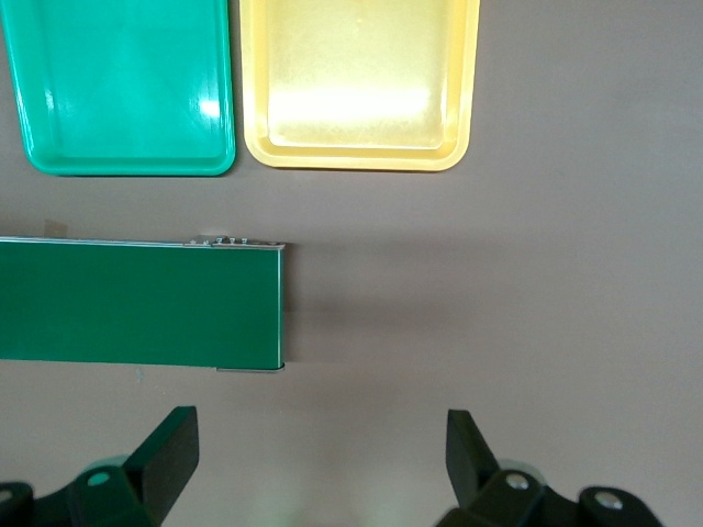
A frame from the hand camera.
distance camera the surface at (123, 119)
Measure in mm. Format: JSON
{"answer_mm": 519}
Say the depth of the surface at (672, 485). Measure in mm. Format: JSON
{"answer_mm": 635}
What's the additional depth of the surface at (281, 385) compared with the surface at (298, 66)? Measure in mm. Format: JSON
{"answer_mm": 94}
Let me know the depth of the surface at (629, 87). Measure in mm. Format: JSON
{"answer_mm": 510}
